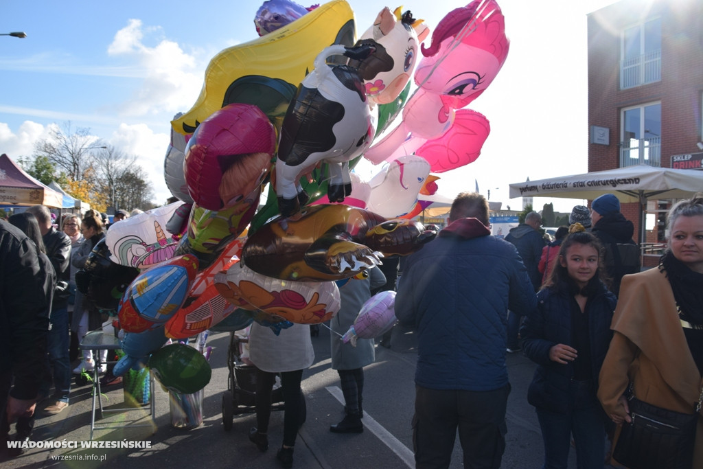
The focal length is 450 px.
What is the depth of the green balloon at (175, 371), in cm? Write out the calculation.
Edge pixels: (148, 368), (211, 368)
Physical span: about 34.0 cm
Span in the image = 211 - 148 = 63 px
Distance from the camera = focal length * physical span / span in the image = 450 * 34.0 / 63 = 242.9 cm
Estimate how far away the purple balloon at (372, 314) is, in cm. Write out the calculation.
Edge pixels: (391, 290), (355, 345)
Physical span: about 36.0 cm
Span in the image = sqrt((391 - 355)^2 + (345 - 290)^2) = 66 px
Distance from the camera = focal length * physical span / span in the image = 450 * 36.0 / 66 = 245.5 cm
